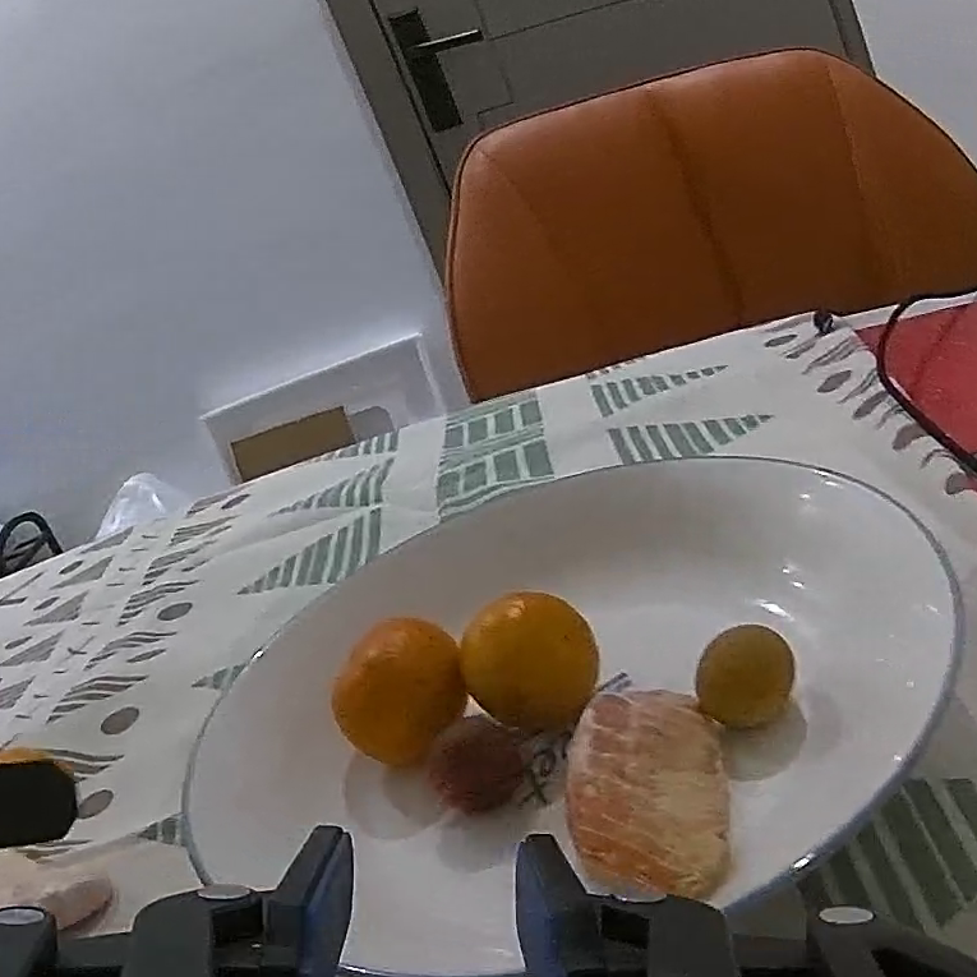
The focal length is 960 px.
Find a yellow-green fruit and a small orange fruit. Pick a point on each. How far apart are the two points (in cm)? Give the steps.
Yellow-green fruit: at (745, 671), depth ≈ 23.0 cm
Small orange fruit: at (397, 687), depth ≈ 26.6 cm
Difference across the image ≈ 8.8 cm
Depth difference = 26.6 − 23.0 = 3.6 cm
Total distance = √(difference across the image² + depth difference²) = √(8.8² + 3.6²) = 9.5 cm
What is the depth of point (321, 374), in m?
1.775
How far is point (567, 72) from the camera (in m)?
1.461
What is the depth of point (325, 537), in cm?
46.3
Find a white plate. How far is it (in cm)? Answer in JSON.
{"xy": [667, 556], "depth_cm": 30.1}
